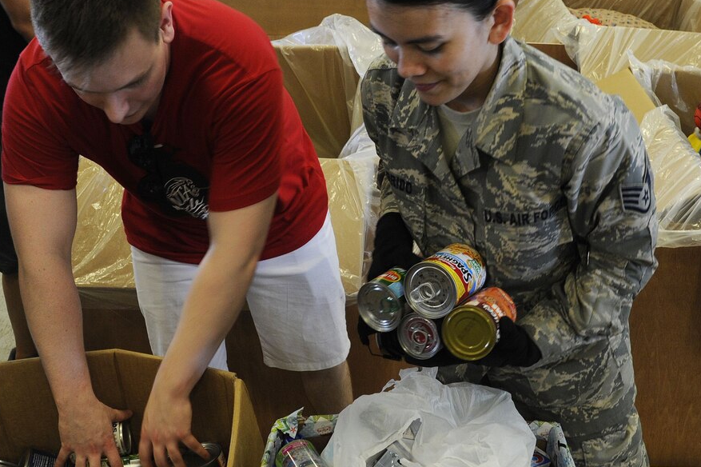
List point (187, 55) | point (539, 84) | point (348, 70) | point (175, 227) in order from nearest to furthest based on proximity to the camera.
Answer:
point (539, 84)
point (187, 55)
point (175, 227)
point (348, 70)

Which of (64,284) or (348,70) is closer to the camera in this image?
(64,284)

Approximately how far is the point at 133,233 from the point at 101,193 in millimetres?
773

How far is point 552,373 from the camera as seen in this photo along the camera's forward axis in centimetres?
140

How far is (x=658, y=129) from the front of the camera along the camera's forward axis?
2.32 meters

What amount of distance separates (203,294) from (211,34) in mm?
423

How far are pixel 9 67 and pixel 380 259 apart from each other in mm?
1302

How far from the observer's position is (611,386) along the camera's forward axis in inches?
55.6

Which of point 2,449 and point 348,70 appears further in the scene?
point 348,70

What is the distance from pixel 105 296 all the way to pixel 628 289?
4.76 feet

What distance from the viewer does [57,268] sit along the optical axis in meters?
1.50

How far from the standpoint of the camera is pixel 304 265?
5.71 ft

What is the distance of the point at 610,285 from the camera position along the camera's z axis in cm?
125

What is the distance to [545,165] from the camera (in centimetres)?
119

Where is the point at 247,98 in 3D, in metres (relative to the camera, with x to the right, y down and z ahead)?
(-0.16, -0.22, 1.43)

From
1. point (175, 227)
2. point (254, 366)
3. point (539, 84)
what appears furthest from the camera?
point (254, 366)

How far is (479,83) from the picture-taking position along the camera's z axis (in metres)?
1.23

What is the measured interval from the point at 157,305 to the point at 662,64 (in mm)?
1941

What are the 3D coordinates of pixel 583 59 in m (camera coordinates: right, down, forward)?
(0.84, -0.62, 3.01)

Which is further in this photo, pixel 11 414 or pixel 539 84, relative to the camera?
pixel 11 414

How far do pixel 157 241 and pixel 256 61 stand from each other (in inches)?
17.9

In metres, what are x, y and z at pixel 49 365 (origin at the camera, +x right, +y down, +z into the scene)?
(-0.49, 0.22, 1.45)

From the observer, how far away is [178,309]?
1.82 meters
